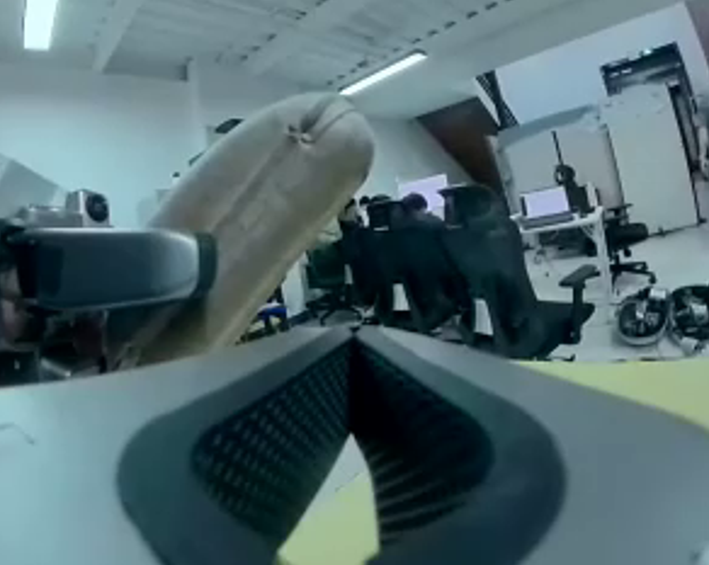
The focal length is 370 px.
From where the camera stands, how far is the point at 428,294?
90.24 inches

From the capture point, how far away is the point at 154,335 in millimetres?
156

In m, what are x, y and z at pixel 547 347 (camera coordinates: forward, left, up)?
(1.495, -0.792, -0.309)

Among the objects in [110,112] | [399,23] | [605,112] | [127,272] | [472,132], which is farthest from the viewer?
[472,132]

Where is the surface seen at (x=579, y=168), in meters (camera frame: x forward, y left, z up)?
(4.129, -2.924, 1.299)

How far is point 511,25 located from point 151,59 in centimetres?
391.8

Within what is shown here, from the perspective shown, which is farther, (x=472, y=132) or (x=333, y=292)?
(x=472, y=132)

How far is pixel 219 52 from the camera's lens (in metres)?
3.03

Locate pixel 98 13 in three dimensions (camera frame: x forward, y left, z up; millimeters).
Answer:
(1924, 2019, 1859)

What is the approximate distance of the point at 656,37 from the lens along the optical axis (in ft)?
14.79

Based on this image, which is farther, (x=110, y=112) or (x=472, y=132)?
(x=472, y=132)

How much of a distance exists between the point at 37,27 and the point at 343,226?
8.344 feet

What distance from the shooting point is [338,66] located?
385.3 centimetres

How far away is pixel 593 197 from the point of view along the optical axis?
8.038 feet

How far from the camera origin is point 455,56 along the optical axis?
3.69 m

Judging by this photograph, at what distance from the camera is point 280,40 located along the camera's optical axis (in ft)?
9.58

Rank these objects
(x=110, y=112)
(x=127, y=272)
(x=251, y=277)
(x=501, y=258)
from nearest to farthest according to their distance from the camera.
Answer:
(x=127, y=272) → (x=251, y=277) → (x=501, y=258) → (x=110, y=112)

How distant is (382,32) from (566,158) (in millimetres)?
2909

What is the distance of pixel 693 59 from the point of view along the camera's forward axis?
433.7cm

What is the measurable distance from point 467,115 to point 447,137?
0.43 meters

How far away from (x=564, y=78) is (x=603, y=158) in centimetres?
208.1

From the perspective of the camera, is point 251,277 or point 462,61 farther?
point 462,61

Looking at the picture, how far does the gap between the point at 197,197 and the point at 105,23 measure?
3.31 meters
